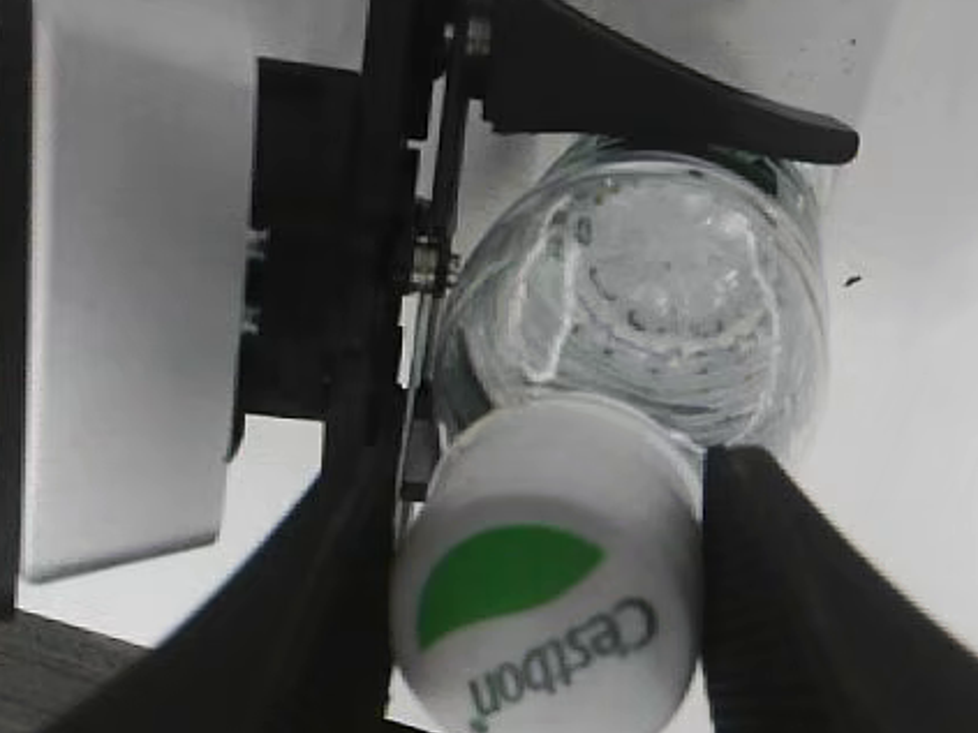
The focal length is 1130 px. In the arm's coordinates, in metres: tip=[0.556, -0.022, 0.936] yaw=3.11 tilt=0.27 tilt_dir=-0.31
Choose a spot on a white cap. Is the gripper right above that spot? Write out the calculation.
White cap: at (549, 618)
Spot straight below the gripper: (554, 530)
Gap right in the picture: about 0.004 m
Gap up in the picture: about 0.000 m
Picture right, in the arm's axes = (cos(yaw), sin(yaw)) = (cos(3.11), sin(3.11)) = (-1.000, 0.032)
Picture up, in the arm's axes = (-sin(yaw), cos(yaw)) = (-0.032, -1.000)
Move = gap right * picture right + gap up * picture up = 0.004 * (-1.000, 0.032) + 0.000 * (-0.032, -1.000) = (-0.004, 0.000) m
Target = tip + move = (0.556, -0.022) + (-0.004, 0.000) = (0.552, -0.022) m
Length of the move = sqrt((-0.004)^2 + 0.000^2) = 0.004 m
Lined up (within 0.02 m)? 0.004 < 0.02, so yes
